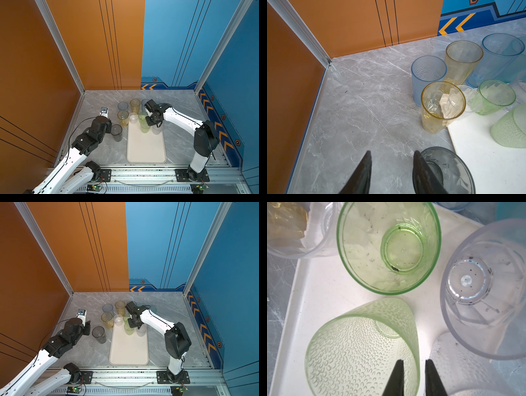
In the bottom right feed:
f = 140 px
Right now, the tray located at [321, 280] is 167 millimetres from the gripper tips.
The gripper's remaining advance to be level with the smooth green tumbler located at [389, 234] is 113 millimetres.
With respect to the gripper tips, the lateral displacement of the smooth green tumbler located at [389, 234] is 31 millimetres left.
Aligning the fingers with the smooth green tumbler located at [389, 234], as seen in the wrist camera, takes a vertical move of 68 millimetres up.
